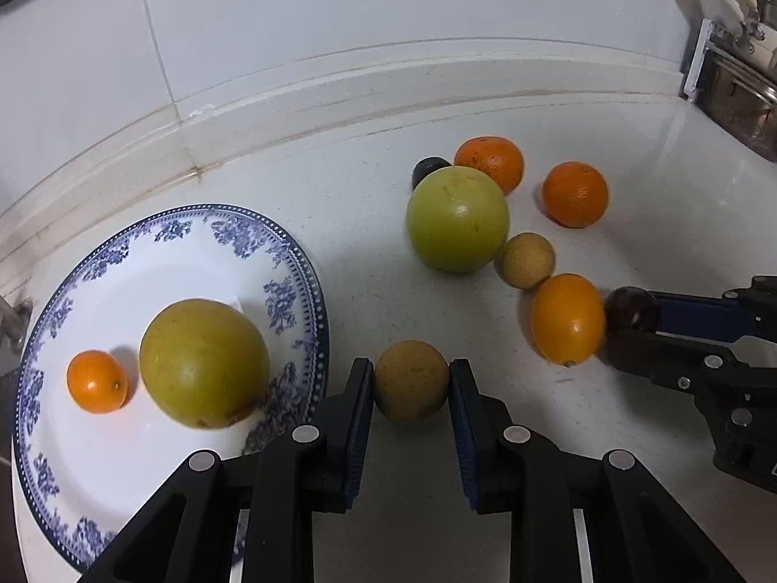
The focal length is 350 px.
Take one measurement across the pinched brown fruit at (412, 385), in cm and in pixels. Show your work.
Physical size ≈ 2.8 cm
Opposite edges: (412, 340), (412, 422)
Apparent size = 422 − 340 = 82 px
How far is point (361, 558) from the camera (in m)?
0.091
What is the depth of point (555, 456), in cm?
6.7
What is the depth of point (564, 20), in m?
0.280
